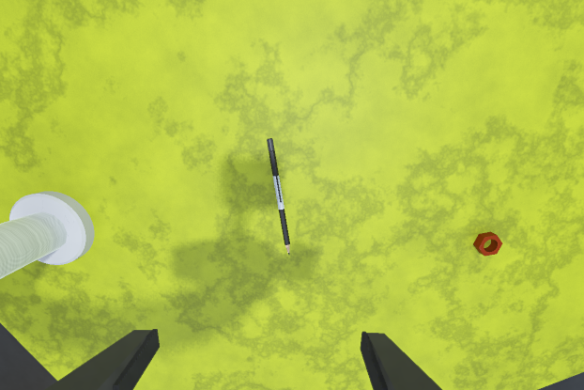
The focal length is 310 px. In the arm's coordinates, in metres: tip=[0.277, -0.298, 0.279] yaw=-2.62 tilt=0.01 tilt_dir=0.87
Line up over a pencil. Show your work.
Pencil: at (278, 193)
Going straight down, the gripper lands at: (284, 195)
Gap right in the image ≈ -0.007 m
Gap up in the image ≈ 0.004 m
Image right, in the arm's axes = (cos(yaw), sin(yaw)) = (cos(-2.62), sin(-2.62)) = (-0.867, -0.498)
Image up, in the arm's axes = (-sin(yaw), cos(yaw)) = (0.498, -0.867)
Move = gap right * image right + gap up * image up = -0.007 * (-0.867, -0.498) + 0.004 * (0.498, -0.867) = (0.008, 0.000) m
Goal = tip + move = (0.277, -0.298) + (0.008, 0.000) = (0.285, -0.298) m
Distance to move = sqrt(0.008^2 + 0.000^2) = 0.008 m
Already lined up (within 0.02 m)? 0.008 < 0.02, so yes
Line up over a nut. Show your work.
Nut: at (491, 247)
Going straight down, the gripper lands at: (284, 195)
Gap right in the image ≈ 0.264 m
Gap up in the image ≈ -0.059 m
Image right, in the arm's axes = (cos(yaw), sin(yaw)) = (cos(-2.62), sin(-2.62)) = (-0.867, -0.498)
Image up, in the arm's axes = (-sin(yaw), cos(yaw)) = (0.498, -0.867)
Move = gap right * image right + gap up * image up = 0.264 * (-0.867, -0.498) + (-0.059) * (0.498, -0.867) = (-0.258, -0.080) m
Goal = tip + move = (0.277, -0.298) + (-0.258, -0.080) = (0.019, -0.378) m
Distance to move = sqrt((-0.258)^2 + (-0.080)^2) = 0.270 m
Already lined up (within 0.02 m)? 0.270 >= 0.02, so no
